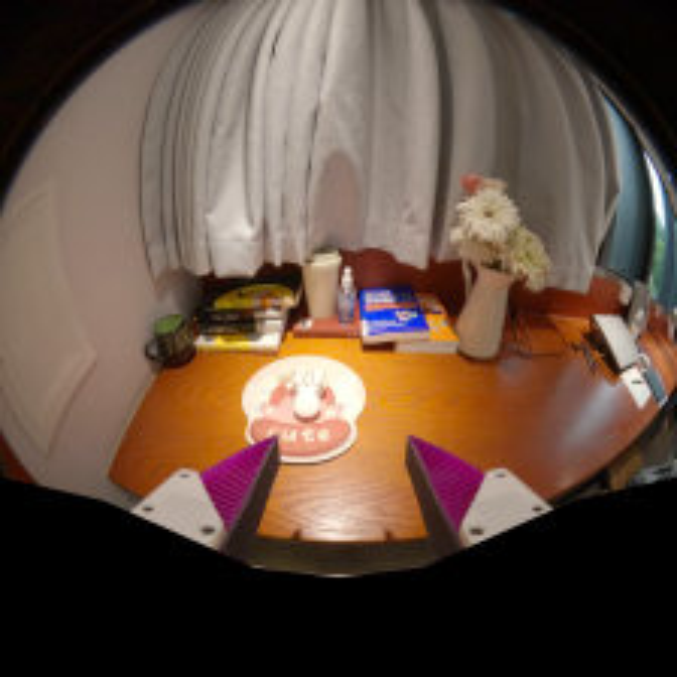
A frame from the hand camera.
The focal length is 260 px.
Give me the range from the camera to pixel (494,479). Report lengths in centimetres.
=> Estimated at 8.7 cm.
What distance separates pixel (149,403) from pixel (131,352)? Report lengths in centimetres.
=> Estimated: 11.6 cm.
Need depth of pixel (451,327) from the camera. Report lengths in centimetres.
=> I'd estimate 59.2 cm.
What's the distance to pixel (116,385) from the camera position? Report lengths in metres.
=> The depth is 0.370 m.
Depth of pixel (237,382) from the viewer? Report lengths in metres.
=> The camera is 0.504 m from pixel (237,382).
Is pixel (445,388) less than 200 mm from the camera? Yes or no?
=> No.
